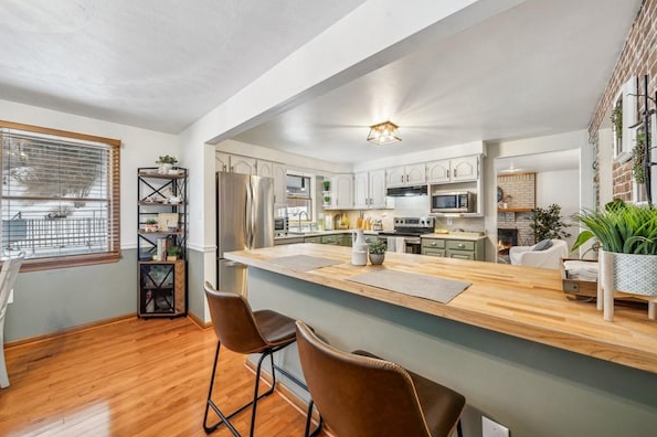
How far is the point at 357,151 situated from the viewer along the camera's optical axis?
466 centimetres

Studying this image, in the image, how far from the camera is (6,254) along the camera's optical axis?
2623mm

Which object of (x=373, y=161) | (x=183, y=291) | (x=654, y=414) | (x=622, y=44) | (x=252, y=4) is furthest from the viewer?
(x=373, y=161)

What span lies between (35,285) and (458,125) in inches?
195

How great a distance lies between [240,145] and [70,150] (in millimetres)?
1867

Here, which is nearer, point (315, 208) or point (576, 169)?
point (315, 208)

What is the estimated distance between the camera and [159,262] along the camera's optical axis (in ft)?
10.9

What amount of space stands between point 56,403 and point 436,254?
14.3 ft

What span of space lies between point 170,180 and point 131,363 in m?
2.20

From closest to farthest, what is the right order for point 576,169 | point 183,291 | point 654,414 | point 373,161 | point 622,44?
point 654,414
point 622,44
point 183,291
point 373,161
point 576,169

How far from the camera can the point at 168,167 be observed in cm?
328

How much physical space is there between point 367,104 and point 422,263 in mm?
1688

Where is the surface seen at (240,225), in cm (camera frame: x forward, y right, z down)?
(340, -112, 9)

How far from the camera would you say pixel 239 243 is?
3.39 metres

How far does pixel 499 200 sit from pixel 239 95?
7756 mm

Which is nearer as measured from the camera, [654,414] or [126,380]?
[654,414]

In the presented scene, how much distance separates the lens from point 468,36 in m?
1.61

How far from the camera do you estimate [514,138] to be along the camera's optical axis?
152 inches

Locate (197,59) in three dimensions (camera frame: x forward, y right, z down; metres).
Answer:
(1.89, -0.93, -1.13)

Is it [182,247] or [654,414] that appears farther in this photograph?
[182,247]

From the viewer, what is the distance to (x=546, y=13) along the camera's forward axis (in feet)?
4.66

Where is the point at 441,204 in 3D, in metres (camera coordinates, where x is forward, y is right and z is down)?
(4.39, 1.87, -0.23)

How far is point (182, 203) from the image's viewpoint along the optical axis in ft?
11.4
